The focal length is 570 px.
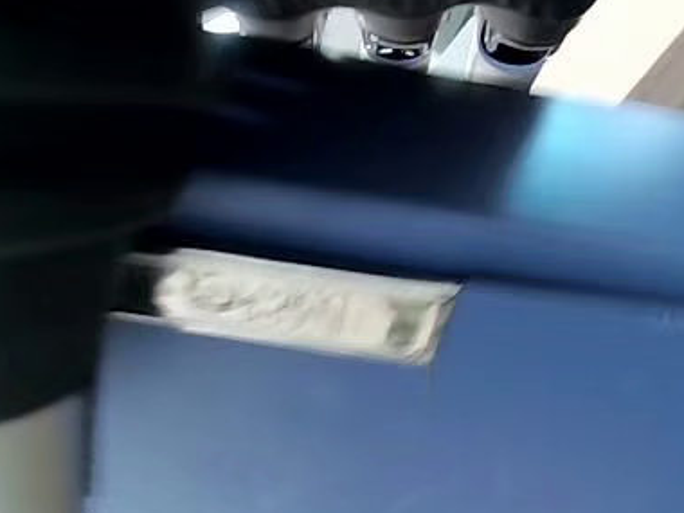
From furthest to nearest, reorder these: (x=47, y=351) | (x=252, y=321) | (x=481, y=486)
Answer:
1. (x=481, y=486)
2. (x=252, y=321)
3. (x=47, y=351)

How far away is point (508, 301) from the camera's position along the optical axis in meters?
0.083

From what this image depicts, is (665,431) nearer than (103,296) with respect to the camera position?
No

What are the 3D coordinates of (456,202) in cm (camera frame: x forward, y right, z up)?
(7.8, 1.5, 0.7)

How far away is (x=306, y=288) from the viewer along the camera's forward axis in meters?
0.083

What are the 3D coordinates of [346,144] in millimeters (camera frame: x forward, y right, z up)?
(83, 0, 16)

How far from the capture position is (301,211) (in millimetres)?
77

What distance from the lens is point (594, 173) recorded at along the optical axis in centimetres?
8.9

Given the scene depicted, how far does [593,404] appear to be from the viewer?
9.9 centimetres

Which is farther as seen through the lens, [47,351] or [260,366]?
[260,366]

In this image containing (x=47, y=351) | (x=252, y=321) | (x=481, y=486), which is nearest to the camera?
(x=47, y=351)

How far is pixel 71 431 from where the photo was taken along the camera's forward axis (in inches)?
2.73

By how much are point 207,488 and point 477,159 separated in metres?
0.082

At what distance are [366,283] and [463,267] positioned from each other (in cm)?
1.4

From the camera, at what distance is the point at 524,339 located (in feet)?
0.286

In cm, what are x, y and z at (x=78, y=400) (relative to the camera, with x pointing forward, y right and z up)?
(6.9, -3.4, -1.8)

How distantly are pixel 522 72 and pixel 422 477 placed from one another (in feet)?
0.292

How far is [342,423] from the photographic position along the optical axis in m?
0.101

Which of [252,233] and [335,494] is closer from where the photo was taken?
[252,233]

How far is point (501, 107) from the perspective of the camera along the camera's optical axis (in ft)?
0.318

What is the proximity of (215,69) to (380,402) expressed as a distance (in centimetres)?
5.9
